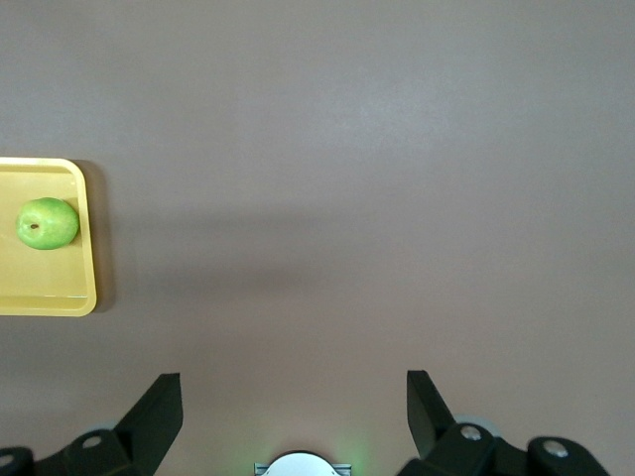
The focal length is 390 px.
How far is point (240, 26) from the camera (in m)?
0.574
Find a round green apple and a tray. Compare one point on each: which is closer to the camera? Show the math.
Round green apple: at (47, 225), depth ≈ 57.4 cm
Tray: at (52, 282), depth ≈ 66.2 cm
Depths: 57.4 < 66.2
Closer: round green apple
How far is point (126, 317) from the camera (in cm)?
67.7
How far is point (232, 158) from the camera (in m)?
0.616
